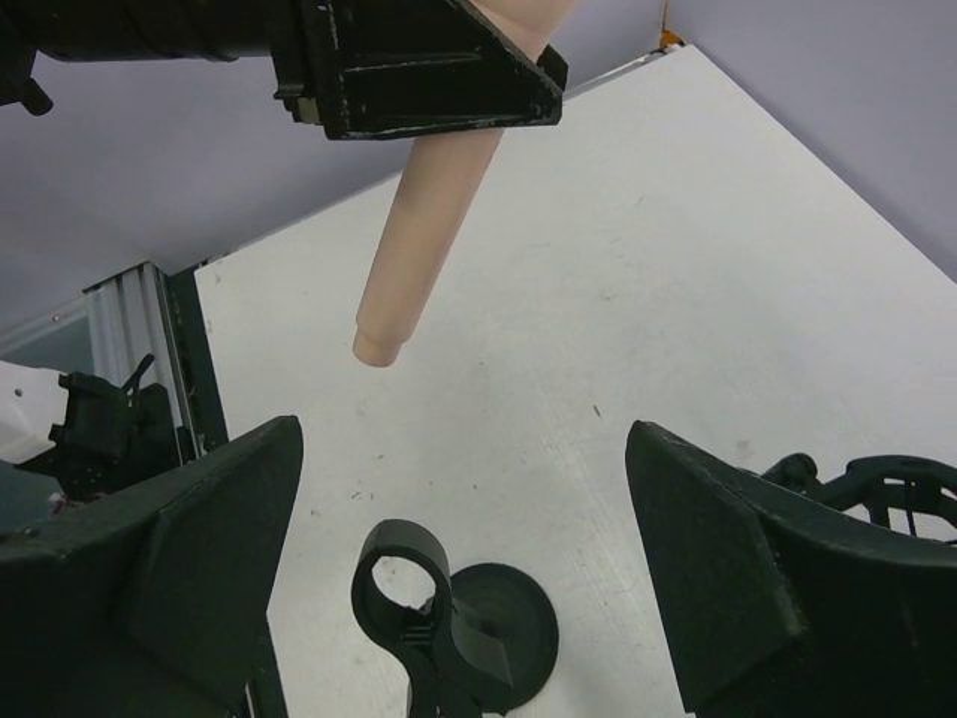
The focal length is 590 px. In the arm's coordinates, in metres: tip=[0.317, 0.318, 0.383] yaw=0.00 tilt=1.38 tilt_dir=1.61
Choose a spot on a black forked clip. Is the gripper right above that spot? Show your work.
Black forked clip: pixel (476, 651)
Going straight down, the gripper lands at: (552, 605)
Error right in the image ≈ -0.026 m
Error up in the image ≈ -0.042 m
Image right, in the arm's axes = (cos(yaw), sin(yaw)) = (cos(0.00), sin(0.00)) = (1.000, 0.000)
Image up, in the arm's axes = (-sin(yaw), cos(yaw)) = (0.000, 1.000)
Move = error right × image right + error up × image up = -0.026 × (1.000, 0.000) + (-0.042) × (0.000, 1.000) = (-0.026, -0.042) m
New position = tip + move = (0.317, 0.318) + (-0.026, -0.042) = (0.291, 0.276) m
Length of the move = √((-0.026)² + (-0.042)²) = 0.049 m
Lined up (within 0.02 m)? 0.049 ≥ 0.02, so no
